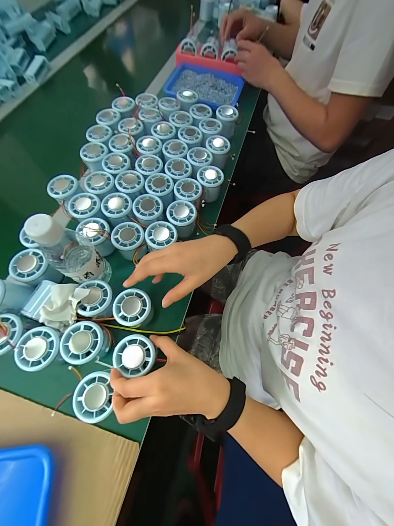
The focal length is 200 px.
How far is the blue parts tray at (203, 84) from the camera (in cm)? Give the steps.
Edges: (168, 78), (239, 97)
True span ≈ 22.2 cm
Span in pixels = sqrt((239 - 168)^2 + (97 - 78)^2) = 73 px
Depth = focal length * true span / span in pixels = 200 * 22.2 / 73 = 60.8 cm
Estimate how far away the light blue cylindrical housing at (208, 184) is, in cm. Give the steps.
Edges: (209, 165), (209, 203)
True span ≈ 8.3 cm
Span in pixels = 203 - 165 = 38 px
Depth = focal length * true span / span in pixels = 200 * 8.3 / 38 = 43.7 cm
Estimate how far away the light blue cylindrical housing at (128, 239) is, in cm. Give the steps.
Edges: (129, 221), (129, 260)
True span ≈ 7.5 cm
Span in pixels = 260 - 221 = 39 px
Depth = focal length * true span / span in pixels = 200 * 7.5 / 39 = 38.5 cm
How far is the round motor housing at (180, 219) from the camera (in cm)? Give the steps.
Edges: (181, 200), (181, 239)
True span ≈ 8.0 cm
Span in pixels = 239 - 200 = 39 px
Depth = focal length * true span / span in pixels = 200 * 8.0 / 39 = 41.0 cm
